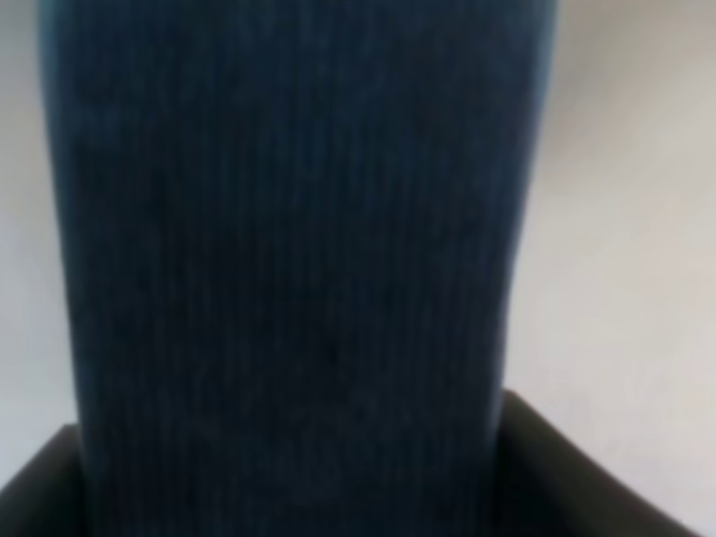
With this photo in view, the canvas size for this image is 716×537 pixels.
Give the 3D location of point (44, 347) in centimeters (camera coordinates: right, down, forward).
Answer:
(-7.1, 1.8, 18.0)

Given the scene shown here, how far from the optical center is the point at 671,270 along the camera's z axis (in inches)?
7.79

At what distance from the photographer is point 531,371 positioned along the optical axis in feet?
0.659

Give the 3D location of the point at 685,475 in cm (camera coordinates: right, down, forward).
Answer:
(9.0, 5.7, 21.8)

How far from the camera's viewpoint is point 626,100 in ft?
0.599

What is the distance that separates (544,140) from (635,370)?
0.067m

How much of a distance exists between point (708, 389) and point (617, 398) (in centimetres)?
2.5

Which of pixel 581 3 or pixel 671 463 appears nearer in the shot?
pixel 581 3

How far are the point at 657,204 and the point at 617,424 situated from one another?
0.060 metres

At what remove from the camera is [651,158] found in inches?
7.39

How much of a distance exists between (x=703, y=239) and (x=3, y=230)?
6.45 inches

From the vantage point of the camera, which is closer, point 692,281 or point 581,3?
point 581,3

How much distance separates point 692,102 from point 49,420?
0.167 m

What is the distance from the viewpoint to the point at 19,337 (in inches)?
7.04

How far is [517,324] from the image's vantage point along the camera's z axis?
196 millimetres

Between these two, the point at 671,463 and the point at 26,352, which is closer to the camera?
the point at 26,352

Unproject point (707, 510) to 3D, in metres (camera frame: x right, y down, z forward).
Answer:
(0.098, 0.068, 0.222)

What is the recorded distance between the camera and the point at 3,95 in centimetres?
16.3

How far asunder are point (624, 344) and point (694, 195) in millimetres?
41

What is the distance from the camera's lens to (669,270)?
19.8 cm

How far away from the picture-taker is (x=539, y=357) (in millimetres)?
200
